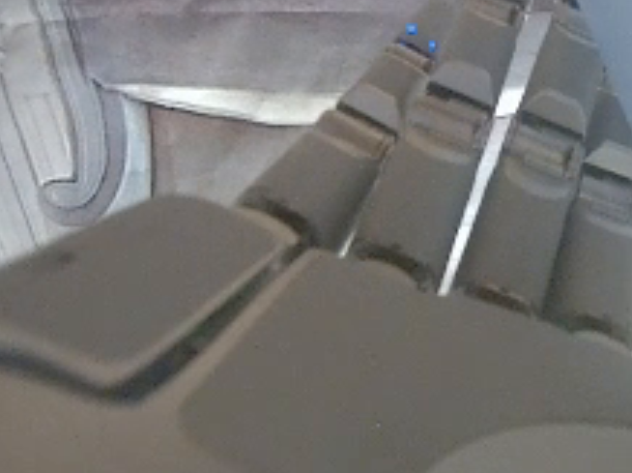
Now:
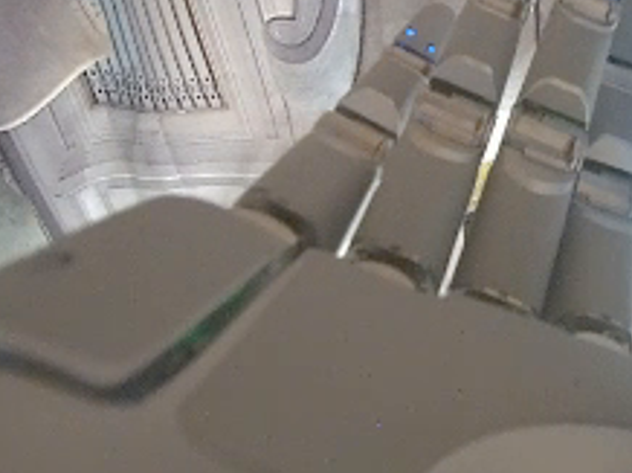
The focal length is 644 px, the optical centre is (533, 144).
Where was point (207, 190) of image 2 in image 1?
out of view
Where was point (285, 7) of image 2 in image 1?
[64, 169]
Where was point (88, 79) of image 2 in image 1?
out of view
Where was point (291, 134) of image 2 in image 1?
hidden
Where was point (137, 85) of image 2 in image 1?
out of view
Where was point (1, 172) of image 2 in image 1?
out of view
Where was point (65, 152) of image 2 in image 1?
out of view
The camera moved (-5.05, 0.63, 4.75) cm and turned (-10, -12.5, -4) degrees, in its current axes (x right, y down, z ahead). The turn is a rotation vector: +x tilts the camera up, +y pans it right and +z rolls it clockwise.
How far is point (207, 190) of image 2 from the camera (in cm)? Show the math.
Same point in image 1: out of view, so can't triangulate
Depth by eye ≈ 70.2 cm
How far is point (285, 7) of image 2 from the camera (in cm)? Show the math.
Same point in image 1: (64, 169)
Lens distortion: small, but non-square pixels can throw off triangulation
Depth by eye ≈ 58.7 cm
